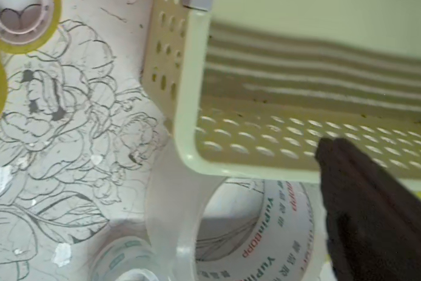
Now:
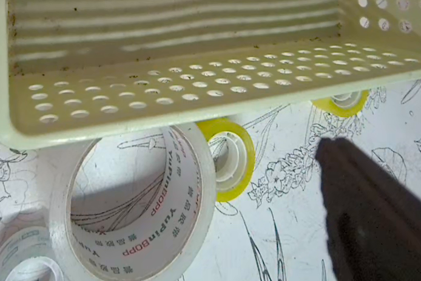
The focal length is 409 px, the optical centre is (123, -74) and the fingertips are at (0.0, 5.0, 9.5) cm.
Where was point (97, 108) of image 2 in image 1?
[249, 146]
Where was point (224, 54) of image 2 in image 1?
[335, 117]
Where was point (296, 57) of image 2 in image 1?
[404, 138]
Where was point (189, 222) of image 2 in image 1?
[294, 276]
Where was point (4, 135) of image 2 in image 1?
[189, 153]
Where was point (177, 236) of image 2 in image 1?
out of view
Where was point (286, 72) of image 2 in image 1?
[395, 153]
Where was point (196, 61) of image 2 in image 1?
[312, 117]
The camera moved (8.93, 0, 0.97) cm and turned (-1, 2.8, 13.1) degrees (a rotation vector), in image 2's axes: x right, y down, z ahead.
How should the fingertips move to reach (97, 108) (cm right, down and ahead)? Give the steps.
In image 1: (249, 146)
Lens distortion: small
Without the rotation = (249, 146) rotated by (1, -2.8, -13.1) degrees = (271, 102)
Shift in x = 271 − 97 = 174 px
Pixels from centre = 271 − 123 = 148 px
Depth = (focal length × move right − pixels from centre × move ahead) ÷ shift = (409 × 8.93 − 148 × 0.97) ÷ 174 = (3652.37 − 143.56) ÷ 174 = 3508.81 ÷ 174 = 20.2 cm
Right of the camera ≈ -1.3 cm
Down from the camera ≈ 8.4 cm
From the fingertips = (right, down, depth) − fingertips = (-1.3, 8.4, 20.2) − (0.0, 5.0, 9.5) = (-1.3, 3.4, 10.7) cm
Between the fingers? no
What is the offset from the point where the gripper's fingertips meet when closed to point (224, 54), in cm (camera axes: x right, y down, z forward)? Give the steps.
In image 1: (335, 117)
Lens distortion: small
Without the rotation = (335, 117) rotated by (1, -2.8, -13.1) degrees = (344, 55)
Shift in x = 344 − 224 = 120 px
Pixels from centre = 344 − 123 = 221 px
Depth = (focal length × move right − pixels from centre × move ahead) ÷ shift = (409 × 8.93 − 221 × 0.97) ÷ 120 = (3652.37 − 214.37) ÷ 120 = 3438 ÷ 120 = 28.6 cm
Right of the camera ≈ 7.1 cm
Down from the camera ≈ 8.4 cm
From the fingertips = (right, down, depth) − fingertips = (7.1, 8.4, 28.6) − (0.0, 5.0, 9.5) = (7.1, 3.4, 19.1) cm
Between the fingers? no
